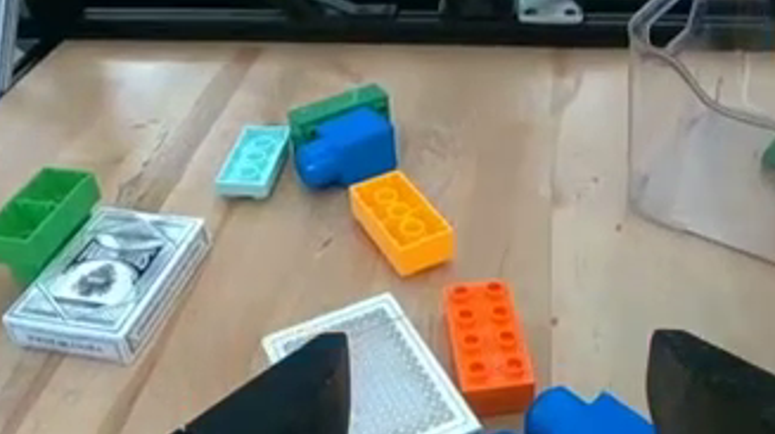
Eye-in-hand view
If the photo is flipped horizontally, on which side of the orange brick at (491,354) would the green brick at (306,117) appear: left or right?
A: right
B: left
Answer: A
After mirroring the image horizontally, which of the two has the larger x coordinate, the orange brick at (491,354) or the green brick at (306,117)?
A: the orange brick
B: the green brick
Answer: B
